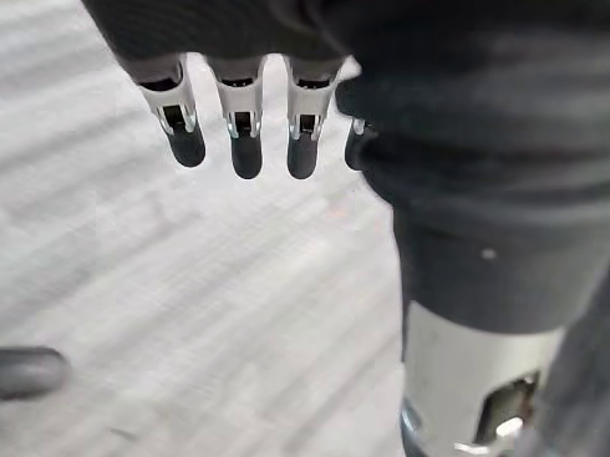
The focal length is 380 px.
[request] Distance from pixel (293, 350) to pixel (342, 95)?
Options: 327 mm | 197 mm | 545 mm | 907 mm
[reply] 545 mm
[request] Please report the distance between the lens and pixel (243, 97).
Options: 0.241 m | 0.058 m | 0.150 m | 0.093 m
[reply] 0.150 m
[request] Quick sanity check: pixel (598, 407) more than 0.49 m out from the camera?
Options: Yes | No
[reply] Yes
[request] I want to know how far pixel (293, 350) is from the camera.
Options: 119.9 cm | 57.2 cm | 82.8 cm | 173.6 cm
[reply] 57.2 cm
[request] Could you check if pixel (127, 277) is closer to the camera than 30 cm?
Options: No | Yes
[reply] No
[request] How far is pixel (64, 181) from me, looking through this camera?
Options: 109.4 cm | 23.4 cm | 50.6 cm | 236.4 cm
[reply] 50.6 cm
